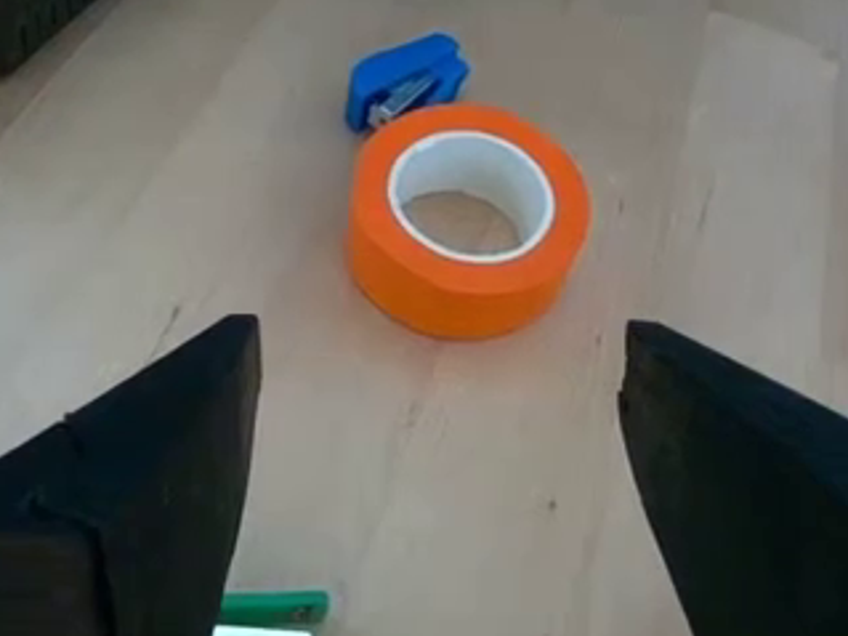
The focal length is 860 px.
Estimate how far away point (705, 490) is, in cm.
8.3
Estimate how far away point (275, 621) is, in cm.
17.6
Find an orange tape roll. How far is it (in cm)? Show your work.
Position in the image: (463, 147)
Endpoints: (455, 336), (482, 103)
Size in the image = √((482 - 455)² + (336 - 103)²) = 235 px
True size ≈ 6.6 cm
Depth = focal length · true size / size in the image = 860 · 6.6 / 235 = 24.2 cm
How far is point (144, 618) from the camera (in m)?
0.068
